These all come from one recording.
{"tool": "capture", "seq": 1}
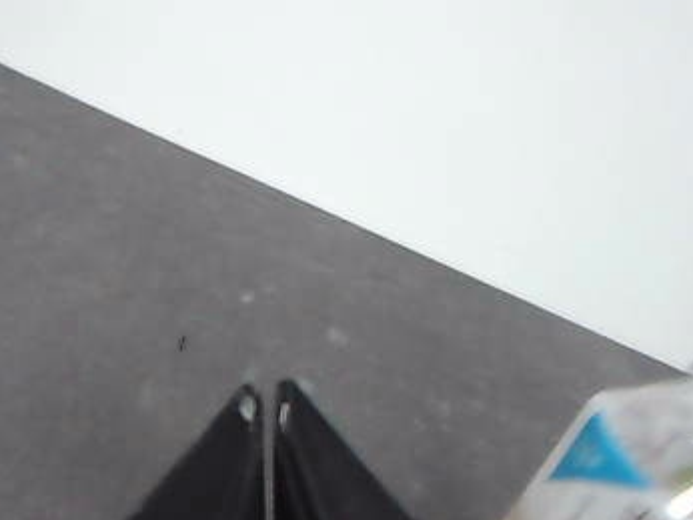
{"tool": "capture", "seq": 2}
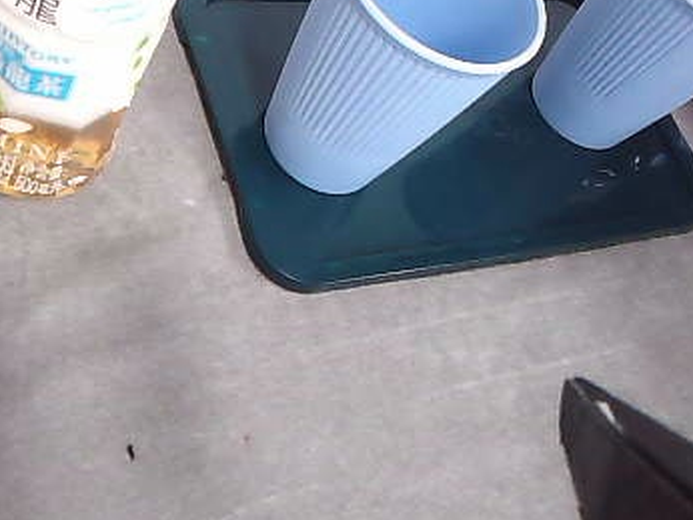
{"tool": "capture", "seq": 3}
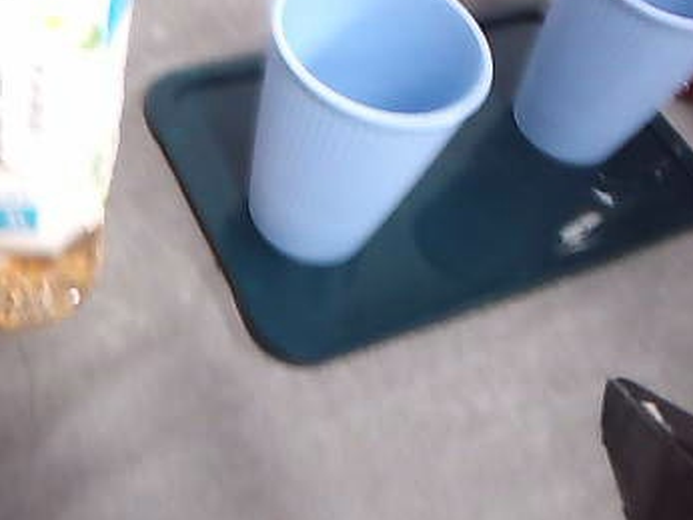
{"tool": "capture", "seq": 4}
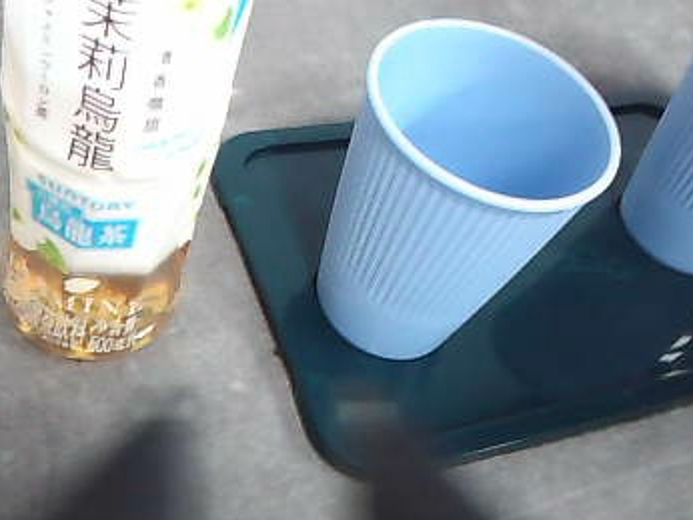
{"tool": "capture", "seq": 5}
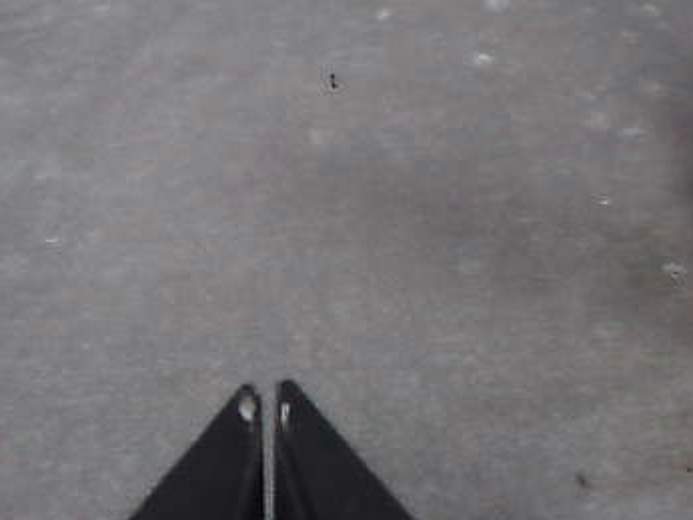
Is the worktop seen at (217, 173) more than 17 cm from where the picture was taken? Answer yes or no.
Yes
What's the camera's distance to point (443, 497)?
Approximately 25.4 cm
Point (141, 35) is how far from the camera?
Approximately 52.5 cm
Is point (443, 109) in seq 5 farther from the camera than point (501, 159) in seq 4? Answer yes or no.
Yes
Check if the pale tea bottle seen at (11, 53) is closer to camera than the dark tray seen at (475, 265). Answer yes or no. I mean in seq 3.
Yes
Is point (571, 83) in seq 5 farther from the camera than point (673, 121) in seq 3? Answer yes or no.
No
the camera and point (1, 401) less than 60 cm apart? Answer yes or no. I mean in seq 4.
Yes
